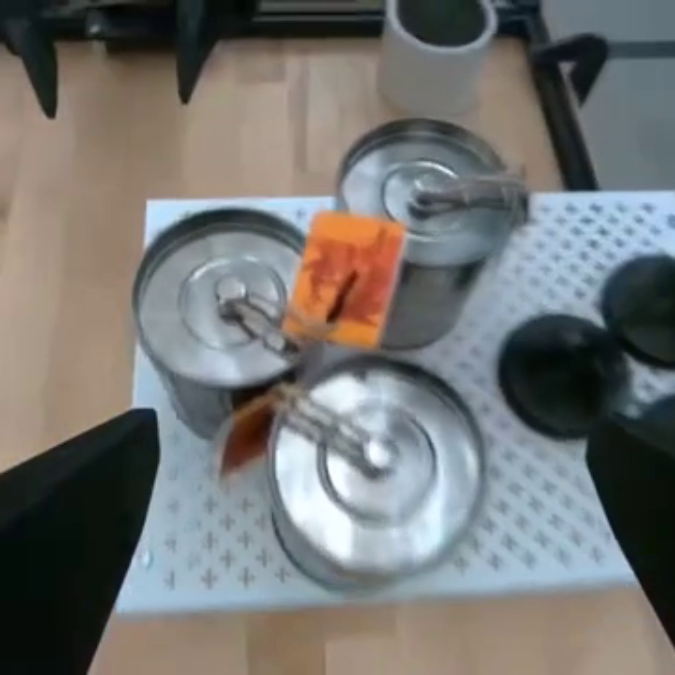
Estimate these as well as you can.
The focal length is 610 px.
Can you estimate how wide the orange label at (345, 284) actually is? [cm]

It's about 3.5 cm across.

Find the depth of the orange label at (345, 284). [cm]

Close to 21.8 cm.

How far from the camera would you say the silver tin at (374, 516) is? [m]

0.202 m or so.

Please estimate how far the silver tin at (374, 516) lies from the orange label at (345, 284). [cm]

It's about 8.0 cm.

